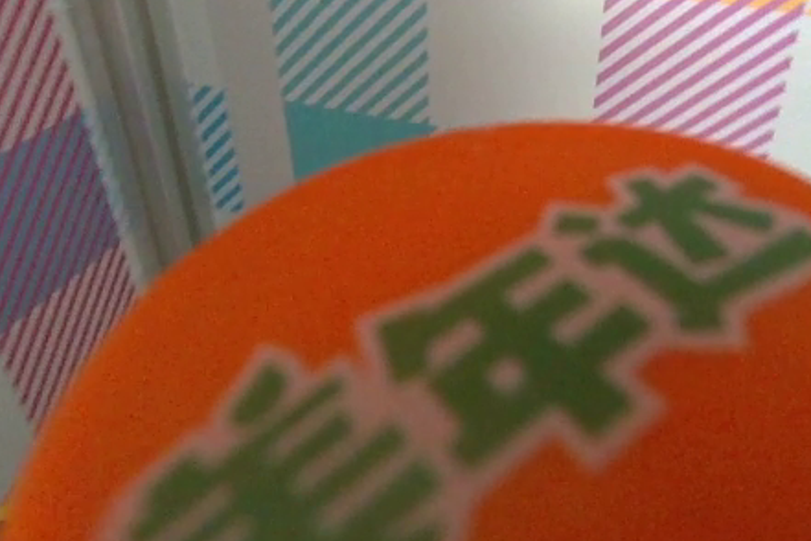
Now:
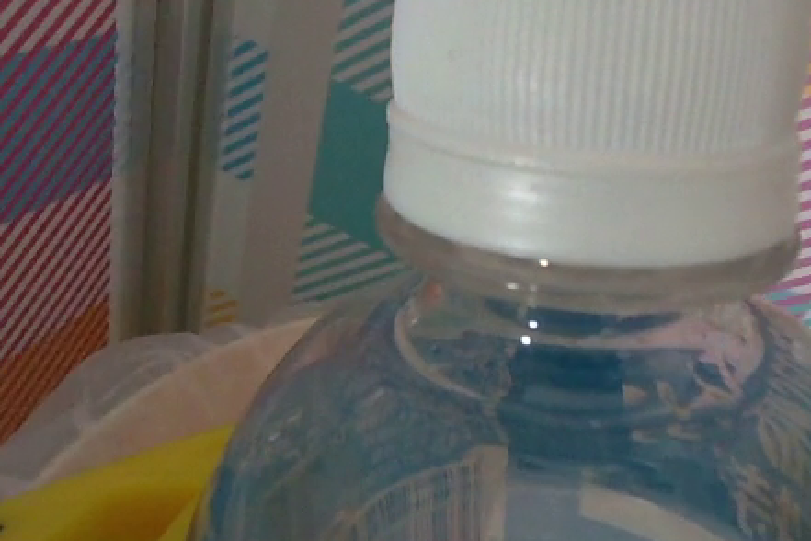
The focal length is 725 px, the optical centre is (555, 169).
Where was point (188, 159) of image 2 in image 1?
[183, 206]
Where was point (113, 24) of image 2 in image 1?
[77, 106]
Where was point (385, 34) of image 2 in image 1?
[317, 48]
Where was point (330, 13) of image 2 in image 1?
[265, 42]
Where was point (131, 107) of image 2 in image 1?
[117, 174]
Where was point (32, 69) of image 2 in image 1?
[17, 164]
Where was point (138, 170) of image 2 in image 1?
[142, 228]
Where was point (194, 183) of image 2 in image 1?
[195, 226]
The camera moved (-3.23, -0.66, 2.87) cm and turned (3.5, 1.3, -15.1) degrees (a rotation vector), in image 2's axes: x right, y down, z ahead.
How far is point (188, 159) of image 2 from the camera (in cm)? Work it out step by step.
In image 1: (183, 206)
Lens distortion: small
With the camera's turn undone = (183, 206) rotated by (-3.5, -1.3, 15.1) degrees = (159, 149)
Disparity in x = 159 − 188 = -29 px
Pixels from centre = 159 − 555 = -396 px
Depth = (focal length × move right − pixels from centre × move ahead) / disparity = (725 × (-3.23) − (-396) × 2.87) / (-29) = (-2341.75 − (-1136.52)) / (-29) = -1205.23 / (-29) = 41.6 cm
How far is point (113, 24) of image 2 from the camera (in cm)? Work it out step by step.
In image 1: (77, 106)
Lens distortion: small
With the camera's turn undone = (77, 106) rotated by (-3.5, -1.3, 15.1) degrees = (85, 24)
Disparity in x = 85 − 113 = -28 px
Pixels from centre = 85 − 555 = -470 px
Depth = (focal length × move right − pixels from centre × move ahead) / disparity = (725 × (-3.23) − (-470) × 2.87) / (-28) = (-2341.75 − (-1348.9)) / (-28) = -992.85 / (-28) = 35.5 cm
